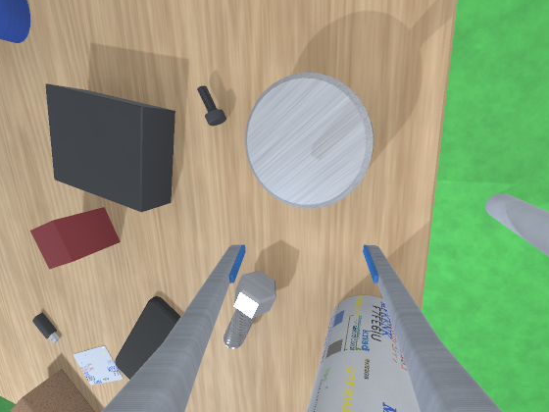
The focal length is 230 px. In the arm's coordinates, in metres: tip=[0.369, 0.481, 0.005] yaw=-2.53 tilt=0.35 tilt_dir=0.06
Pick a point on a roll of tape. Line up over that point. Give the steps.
Roll of tape: pixel (11, 12)
Going straight down, the gripper lands at: (328, 212)
Gap right in the image ≈ -0.313 m
Gap up in the image ≈ 0.173 m
Image right, in the arm's axes = (cos(yaw), sin(yaw)) = (cos(-2.53), sin(-2.53)) = (-0.819, -0.574)
Image up, in the arm's axes = (-sin(yaw), cos(yaw)) = (0.574, -0.819)
Move = gap right × image right + gap up × image up = -0.313 × (-0.819, -0.574) + 0.173 × (0.574, -0.819) = (0.356, 0.038) m
New position = tip + move = (0.369, 0.481) + (0.356, 0.038) = (0.725, 0.519) m
Length of the move = √(0.356² + 0.038²) = 0.358 m
Lined up already (within 0.02 m)? 0.358 ≥ 0.02, so no
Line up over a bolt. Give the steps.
Bolt: pixel (250, 302)
Going straight down, the gripper lands at: (328, 212)
Gap right in the image ≈ -0.056 m
Gap up in the image ≈ -0.072 m
Image right, in the arm's axes = (cos(yaw), sin(yaw)) = (cos(-2.53), sin(-2.53)) = (-0.819, -0.574)
Image up, in the arm's axes = (-sin(yaw), cos(yaw)) = (0.574, -0.819)
Move = gap right × image right + gap up × image up = -0.056 × (-0.819, -0.574) + (-0.072) × (0.574, -0.819) = (0.005, 0.091) m
New position = tip + move = (0.369, 0.481) + (0.005, 0.091) = (0.374, 0.572) m
Length of the move = √(0.005² + 0.091²) = 0.091 m
Lined up already (within 0.02 m)? 0.091 ≥ 0.02, so no
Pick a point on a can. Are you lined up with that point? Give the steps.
Can: pixel (309, 140)
Going straight down, the gripper lands at: (328, 212)
Gap right in the image ≈ -0.007 m
Gap up in the image ≈ 0.056 m
Image right, in the arm's axes = (cos(yaw), sin(yaw)) = (cos(-2.53), sin(-2.53)) = (-0.819, -0.574)
Image up, in the arm's axes = (-sin(yaw), cos(yaw)) = (0.574, -0.819)
Move = gap right × image right + gap up × image up = -0.007 × (-0.819, -0.574) + 0.056 × (0.574, -0.819) = (0.038, -0.042) m
New position = tip + move = (0.369, 0.481) + (0.038, -0.042) = (0.407, 0.439) m
Length of the move = √(0.038² + (-0.042)²) = 0.057 m
Lined up (within 0.02 m)? 0.057 ≥ 0.02, so no
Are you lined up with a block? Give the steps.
Block: pixel (74, 236)
Going straight down, the gripper lands at: (328, 212)
Gap right in the image ≈ -0.248 m
Gap up in the image ≈ -0.041 m
Image right, in the arm's axes = (cos(yaw), sin(yaw)) = (cos(-2.53), sin(-2.53)) = (-0.819, -0.574)
Image up, in the arm's axes = (-sin(yaw), cos(yaw)) = (0.574, -0.819)
Move = gap right × image right + gap up × image up = -0.248 × (-0.819, -0.574) + (-0.041) × (0.574, -0.819) = (0.180, 0.176) m
New position = tip + move = (0.369, 0.481) + (0.180, 0.176) = (0.549, 0.657) m
Length of the move = √(0.180² + 0.176²) = 0.252 m
Lined up (within 0.02 m)? 0.252 ≥ 0.02, so no
